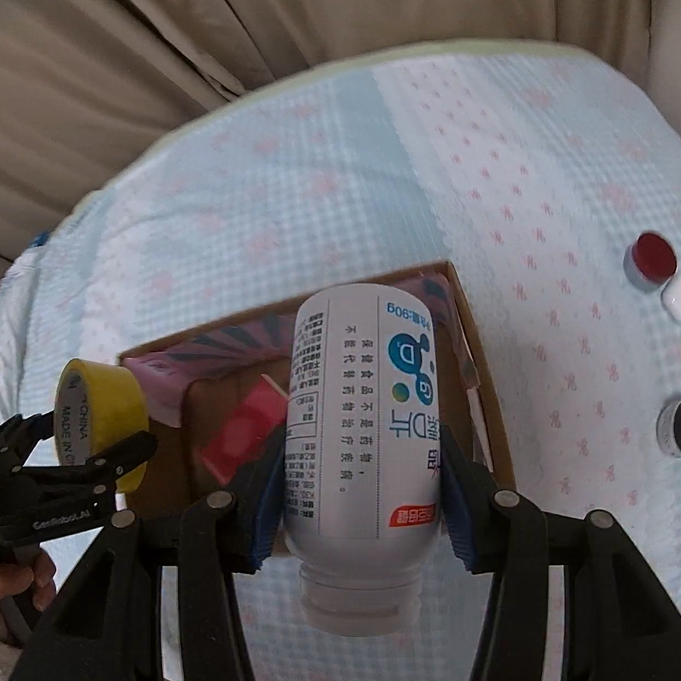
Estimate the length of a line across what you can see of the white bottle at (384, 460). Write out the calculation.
Actual size ≈ 5.0 cm
Endpoints: (284, 459), (441, 461)
Size in pixels = √((441 − 284)² + (461 − 459)²) = 157 px
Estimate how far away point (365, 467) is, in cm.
9.1
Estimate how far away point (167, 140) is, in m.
0.513
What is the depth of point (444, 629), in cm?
21.4
